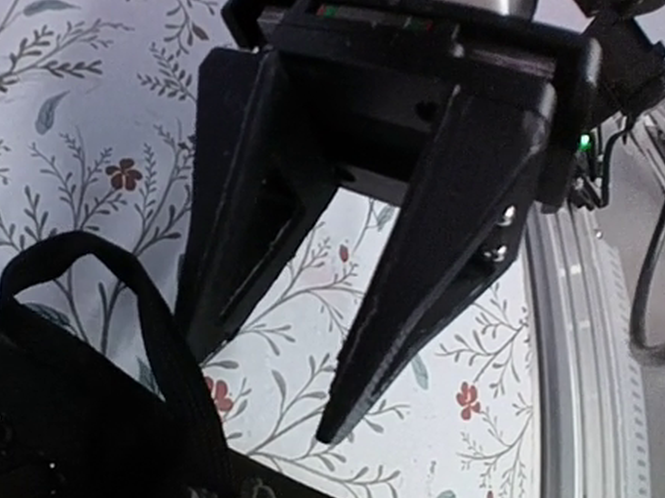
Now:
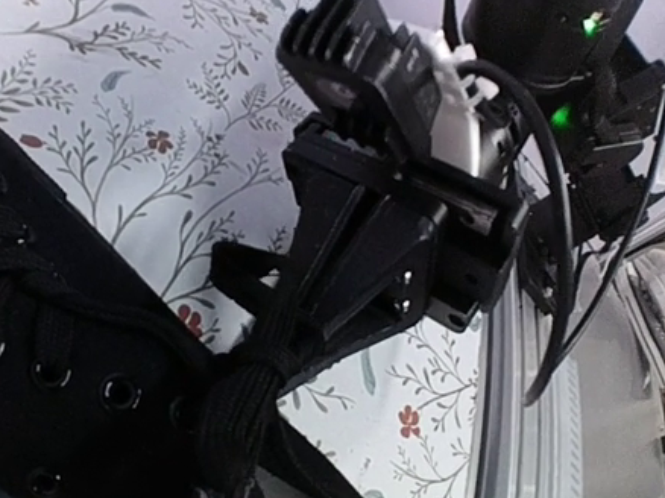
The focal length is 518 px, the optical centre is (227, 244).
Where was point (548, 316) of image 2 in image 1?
[582, 208]
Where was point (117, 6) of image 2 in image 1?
[31, 8]
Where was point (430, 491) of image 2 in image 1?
[499, 465]
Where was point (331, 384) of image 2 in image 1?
[382, 397]
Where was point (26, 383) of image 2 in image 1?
out of view
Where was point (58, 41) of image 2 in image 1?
out of view
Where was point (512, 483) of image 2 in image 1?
[576, 417]
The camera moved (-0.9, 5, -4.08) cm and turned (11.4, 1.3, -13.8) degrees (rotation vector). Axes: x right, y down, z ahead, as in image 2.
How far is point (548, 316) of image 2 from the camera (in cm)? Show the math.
Same point in image 1: (582, 208)
Lens distortion: too large to triangulate
Depth ≈ 42.2 cm
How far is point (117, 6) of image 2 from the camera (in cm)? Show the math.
Same point in image 1: (31, 8)
Lens distortion: too large to triangulate
Depth ≈ 26.6 cm
